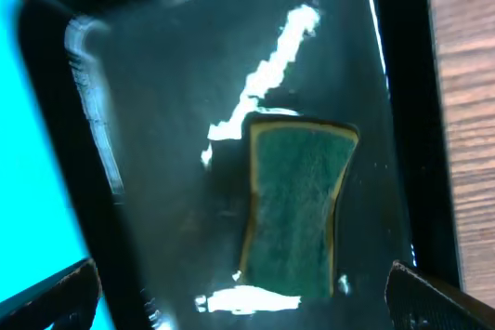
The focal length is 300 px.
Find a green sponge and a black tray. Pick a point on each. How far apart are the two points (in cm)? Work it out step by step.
Green sponge: pixel (301, 149), depth: about 16.4 cm
Black tray: pixel (176, 52), depth: about 17.4 cm
Offset across the image: about 9.0 cm
Depth offset = 17.4 - 16.4 = 1.0 cm
Distance = sqrt(offset across the image^2 + depth offset^2) = sqrt(9.0^2 + 1.0^2) = 9.1 cm
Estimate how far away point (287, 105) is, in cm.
17.5
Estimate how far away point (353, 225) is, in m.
0.18
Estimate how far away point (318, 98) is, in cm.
17.2
